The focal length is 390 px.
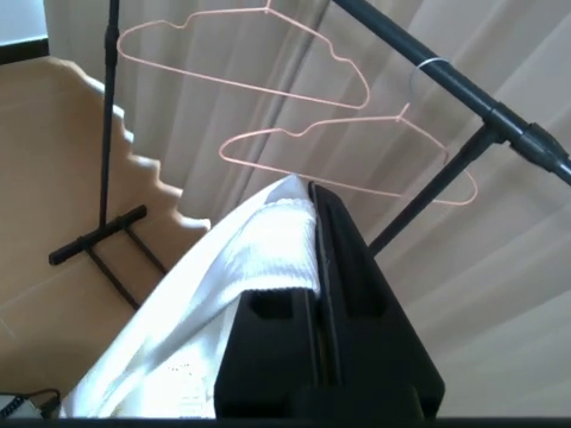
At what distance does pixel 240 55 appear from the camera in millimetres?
1093

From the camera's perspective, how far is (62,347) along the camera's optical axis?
1182mm

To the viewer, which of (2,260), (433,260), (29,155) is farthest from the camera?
(29,155)

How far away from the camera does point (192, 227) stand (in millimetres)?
1607

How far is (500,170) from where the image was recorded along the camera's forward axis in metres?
0.84

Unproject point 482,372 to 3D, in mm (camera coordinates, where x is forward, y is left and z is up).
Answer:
(1113, -565, -456)

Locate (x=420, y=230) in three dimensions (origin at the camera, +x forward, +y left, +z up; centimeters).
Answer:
(106.4, -37.0, -4.4)

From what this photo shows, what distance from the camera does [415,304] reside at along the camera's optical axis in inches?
44.93

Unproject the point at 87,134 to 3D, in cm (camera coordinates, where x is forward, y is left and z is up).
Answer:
(167.8, 86.9, 34.8)

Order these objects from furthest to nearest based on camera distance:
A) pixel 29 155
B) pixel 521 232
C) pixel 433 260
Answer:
pixel 29 155
pixel 433 260
pixel 521 232

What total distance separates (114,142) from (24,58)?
2.142ft

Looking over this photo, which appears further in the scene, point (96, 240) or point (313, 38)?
point (96, 240)

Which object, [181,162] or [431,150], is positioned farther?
[181,162]

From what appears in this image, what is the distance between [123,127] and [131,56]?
1.294 ft

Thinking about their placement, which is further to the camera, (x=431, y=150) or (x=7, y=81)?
(x=7, y=81)

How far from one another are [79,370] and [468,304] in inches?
45.04

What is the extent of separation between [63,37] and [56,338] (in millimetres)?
1420

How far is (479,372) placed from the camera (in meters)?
1.12

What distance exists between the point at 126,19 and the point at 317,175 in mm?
933

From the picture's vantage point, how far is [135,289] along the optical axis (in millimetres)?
1367

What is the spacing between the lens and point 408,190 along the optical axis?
0.98m

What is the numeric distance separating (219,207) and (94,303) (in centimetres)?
57.4

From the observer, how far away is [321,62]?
941 mm
